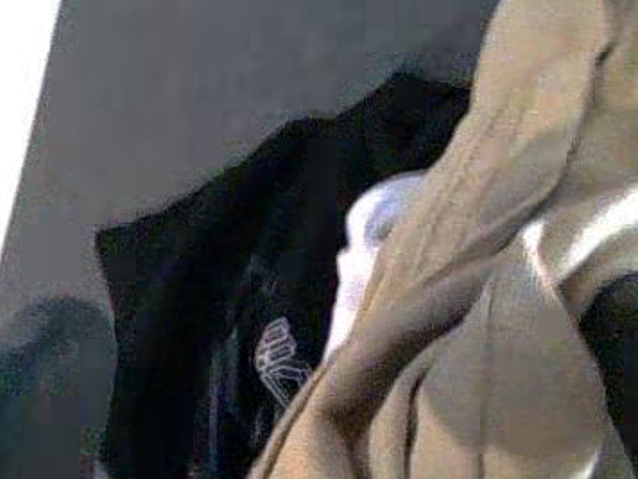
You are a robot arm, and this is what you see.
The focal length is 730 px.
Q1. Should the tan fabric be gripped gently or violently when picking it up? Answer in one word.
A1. Gently

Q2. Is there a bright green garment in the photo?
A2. No, there is no bright green garment in view.

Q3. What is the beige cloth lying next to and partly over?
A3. It is next to a black cloth item with a pale outlined design and partly covers a white item.

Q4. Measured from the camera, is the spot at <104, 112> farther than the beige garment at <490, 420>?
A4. yep

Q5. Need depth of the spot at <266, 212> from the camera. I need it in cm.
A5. 27.7 centimetres

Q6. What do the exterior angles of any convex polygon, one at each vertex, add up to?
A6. 360 degrees

